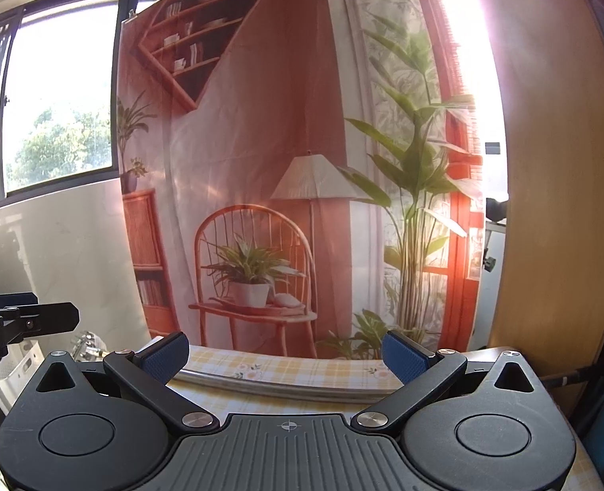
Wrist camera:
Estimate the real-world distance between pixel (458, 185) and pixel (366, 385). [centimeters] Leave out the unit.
55.8
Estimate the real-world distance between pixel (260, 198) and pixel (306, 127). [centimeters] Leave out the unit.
24.8
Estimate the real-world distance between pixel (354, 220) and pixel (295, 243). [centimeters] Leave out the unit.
18.6
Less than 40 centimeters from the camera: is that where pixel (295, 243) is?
No.
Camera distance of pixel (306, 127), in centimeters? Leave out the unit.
78.0
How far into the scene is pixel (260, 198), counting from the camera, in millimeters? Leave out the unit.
864
